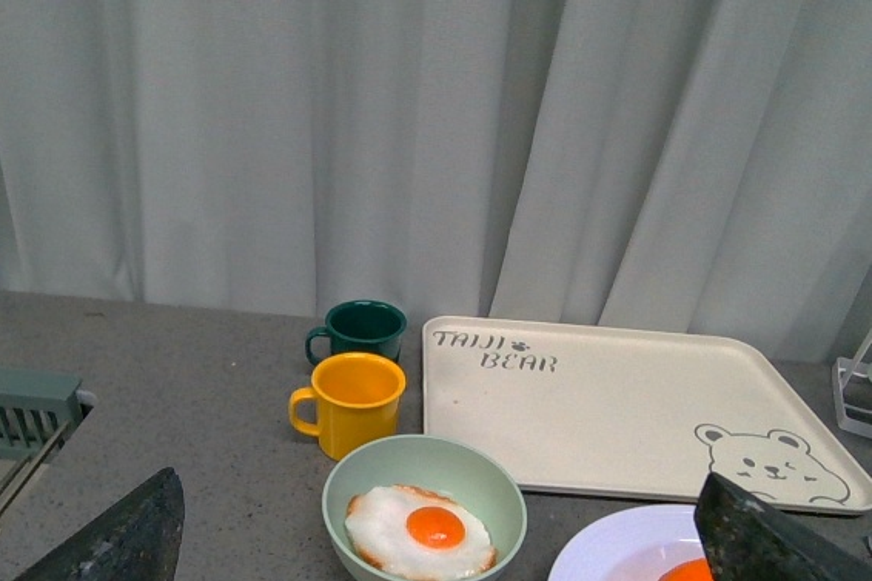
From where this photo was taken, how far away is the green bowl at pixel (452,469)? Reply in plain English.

The depth of the green bowl is 18.2 inches.

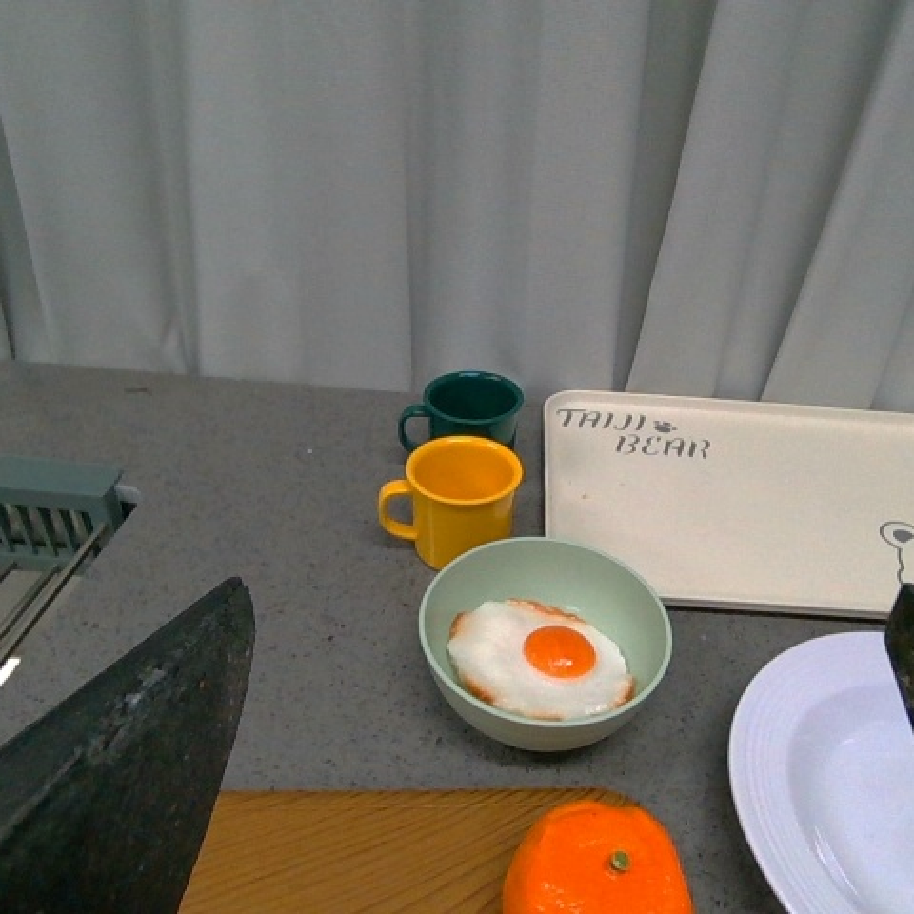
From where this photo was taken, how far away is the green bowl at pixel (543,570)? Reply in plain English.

The depth of the green bowl is 18.4 inches.

